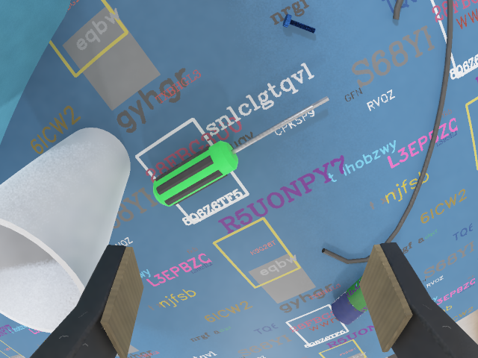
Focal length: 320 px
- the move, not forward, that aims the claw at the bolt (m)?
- Right by 0.027 metres and up by 0.066 metres
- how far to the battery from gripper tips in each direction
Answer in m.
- Right by 0.089 metres, down by 0.139 metres and forward by 0.084 metres
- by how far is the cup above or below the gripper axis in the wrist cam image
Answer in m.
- Up by 0.010 metres
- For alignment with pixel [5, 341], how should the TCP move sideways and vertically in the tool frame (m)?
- Left by 0.323 metres and down by 0.285 metres
